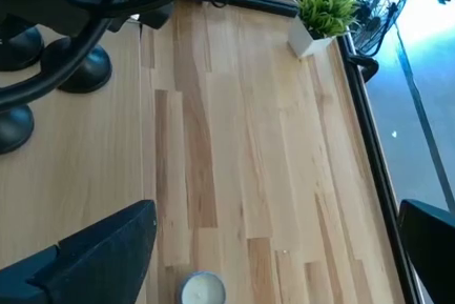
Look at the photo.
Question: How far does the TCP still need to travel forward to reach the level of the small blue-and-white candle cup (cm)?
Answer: 25.2 cm.

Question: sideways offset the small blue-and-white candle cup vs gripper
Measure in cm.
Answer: Left by 7.6 cm.

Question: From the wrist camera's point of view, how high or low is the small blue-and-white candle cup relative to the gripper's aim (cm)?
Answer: Down by 27.2 cm.

